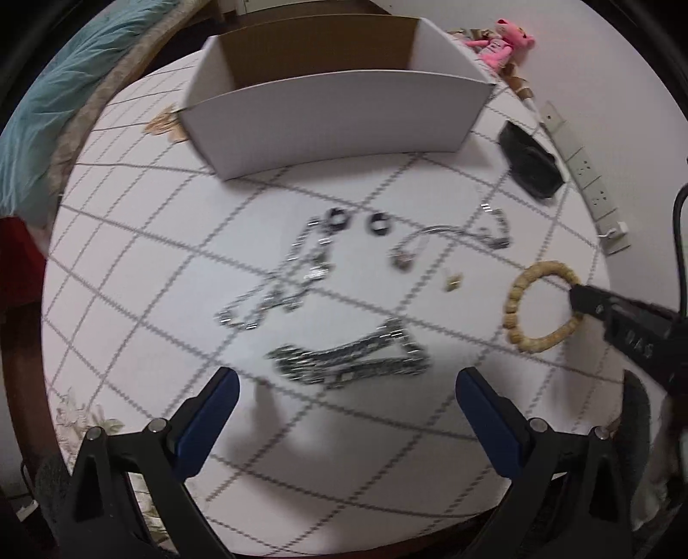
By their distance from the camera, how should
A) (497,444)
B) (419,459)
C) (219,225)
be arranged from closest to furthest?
(497,444) < (419,459) < (219,225)

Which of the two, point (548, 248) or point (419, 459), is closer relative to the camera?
point (419, 459)

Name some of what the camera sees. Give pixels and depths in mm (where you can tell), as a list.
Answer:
- thick silver chain (344, 361)
- pendant necklace (480, 235)
- bracelet (518, 285)
- open white cardboard box (326, 120): 127 mm

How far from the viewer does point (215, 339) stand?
5.35 inches

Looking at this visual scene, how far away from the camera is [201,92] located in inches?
4.22

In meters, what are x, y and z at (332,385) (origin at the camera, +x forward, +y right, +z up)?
(0.133, -0.007, -0.049)

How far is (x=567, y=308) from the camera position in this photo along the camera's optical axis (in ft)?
0.48

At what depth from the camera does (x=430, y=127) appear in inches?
5.60

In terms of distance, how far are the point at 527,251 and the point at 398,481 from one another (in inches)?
6.81

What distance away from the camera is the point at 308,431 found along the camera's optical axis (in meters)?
0.13

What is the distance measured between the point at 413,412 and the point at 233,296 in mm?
120

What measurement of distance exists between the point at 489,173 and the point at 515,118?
11.4 cm

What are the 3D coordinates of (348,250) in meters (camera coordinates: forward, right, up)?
(0.149, 0.001, 0.024)

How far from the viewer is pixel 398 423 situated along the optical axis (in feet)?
0.42

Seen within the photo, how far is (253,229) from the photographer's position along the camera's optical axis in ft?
0.49

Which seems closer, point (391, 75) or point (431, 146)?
point (391, 75)

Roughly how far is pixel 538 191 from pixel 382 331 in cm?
16.8

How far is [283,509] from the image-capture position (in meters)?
0.12
